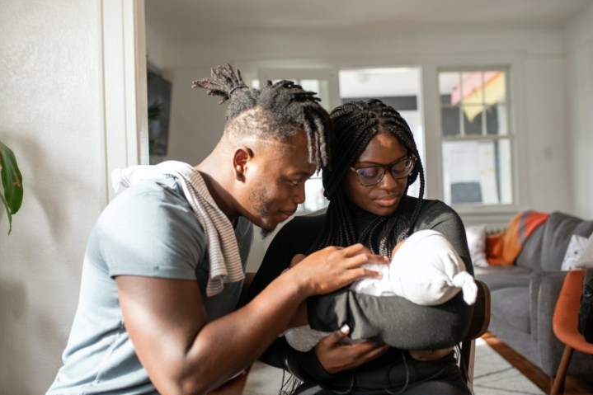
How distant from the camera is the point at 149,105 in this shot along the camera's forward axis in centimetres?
585

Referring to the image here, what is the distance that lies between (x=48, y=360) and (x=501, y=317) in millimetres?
3126

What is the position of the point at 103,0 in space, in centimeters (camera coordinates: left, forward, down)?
(72, 212, -74)

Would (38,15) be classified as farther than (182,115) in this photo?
No

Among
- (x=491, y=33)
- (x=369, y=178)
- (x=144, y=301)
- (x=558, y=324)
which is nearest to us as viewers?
(x=144, y=301)

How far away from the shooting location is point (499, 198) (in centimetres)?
708

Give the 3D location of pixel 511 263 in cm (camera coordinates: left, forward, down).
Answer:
(-208, 554, 64)

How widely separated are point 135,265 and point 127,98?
1.28 m

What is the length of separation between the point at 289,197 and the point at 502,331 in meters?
3.48

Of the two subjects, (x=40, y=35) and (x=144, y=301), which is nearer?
(x=144, y=301)

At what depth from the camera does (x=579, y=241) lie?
430cm

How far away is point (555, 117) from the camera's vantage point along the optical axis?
22.8ft

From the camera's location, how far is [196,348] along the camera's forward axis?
94 centimetres

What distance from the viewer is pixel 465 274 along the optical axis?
1033mm

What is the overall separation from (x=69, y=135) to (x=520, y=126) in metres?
5.97

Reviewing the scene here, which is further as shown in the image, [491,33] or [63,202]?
[491,33]

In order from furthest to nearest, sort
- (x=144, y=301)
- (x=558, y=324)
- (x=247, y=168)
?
(x=558, y=324), (x=247, y=168), (x=144, y=301)

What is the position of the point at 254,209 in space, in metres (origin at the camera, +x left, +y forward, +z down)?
(0.09, 1.26, 0.03)

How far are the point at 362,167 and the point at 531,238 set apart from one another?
442 cm

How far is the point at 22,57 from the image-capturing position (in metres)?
2.15

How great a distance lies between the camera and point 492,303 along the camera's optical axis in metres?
4.33

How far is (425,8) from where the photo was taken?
6103 mm

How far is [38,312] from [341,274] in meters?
1.55
